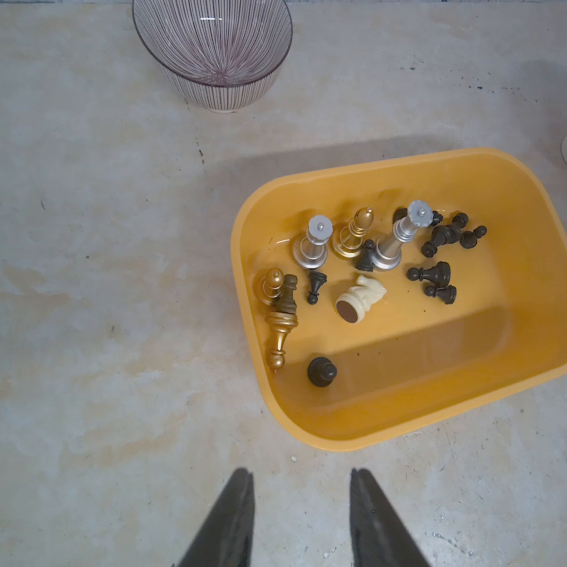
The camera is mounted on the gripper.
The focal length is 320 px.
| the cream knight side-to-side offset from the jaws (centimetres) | right: 5.5 |
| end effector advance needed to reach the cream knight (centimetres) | 15.8 |
